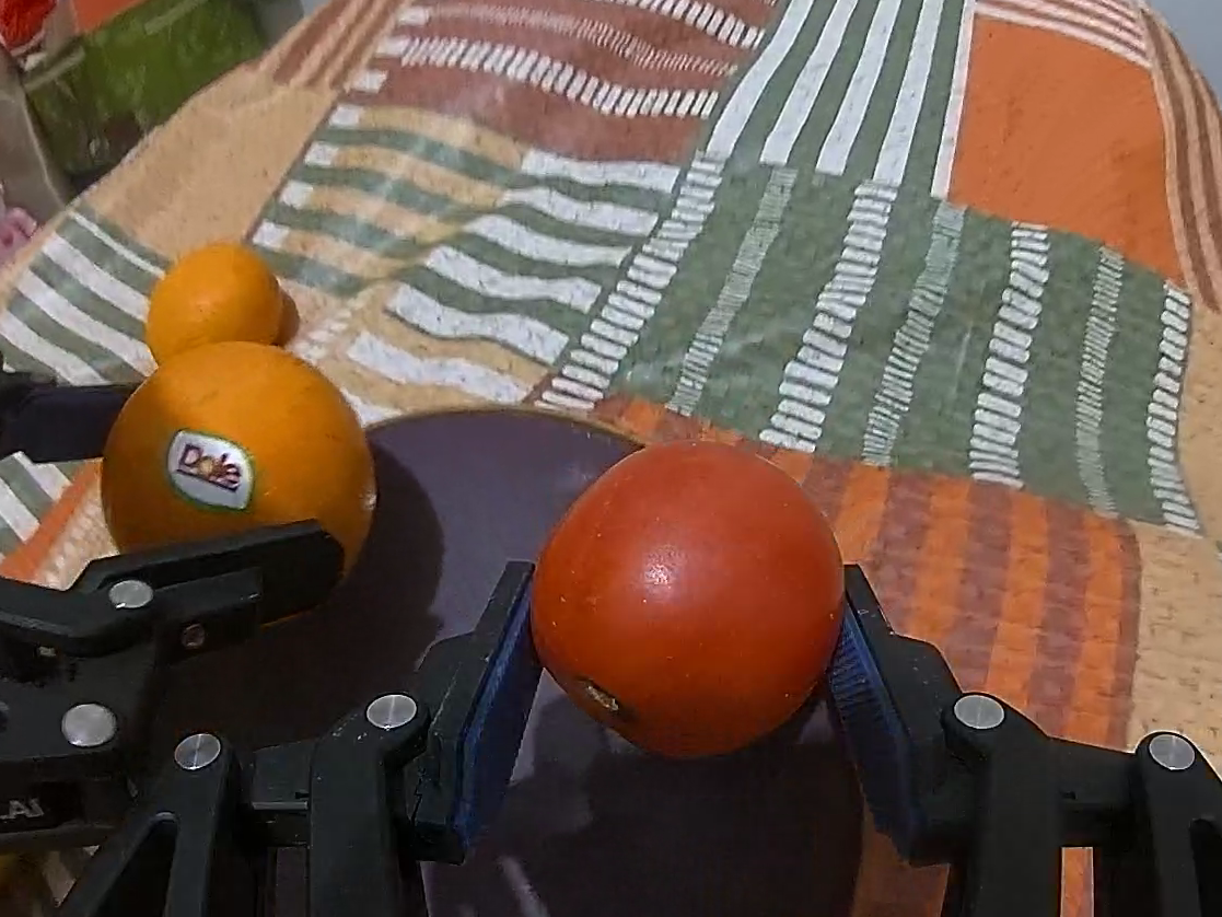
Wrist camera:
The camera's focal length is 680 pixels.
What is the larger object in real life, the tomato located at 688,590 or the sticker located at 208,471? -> tomato
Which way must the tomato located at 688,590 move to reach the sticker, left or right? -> left
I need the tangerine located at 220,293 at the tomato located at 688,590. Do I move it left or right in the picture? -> right
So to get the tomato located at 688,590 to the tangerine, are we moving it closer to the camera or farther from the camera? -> farther
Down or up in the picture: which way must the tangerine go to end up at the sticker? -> down
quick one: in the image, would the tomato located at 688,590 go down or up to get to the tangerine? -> up
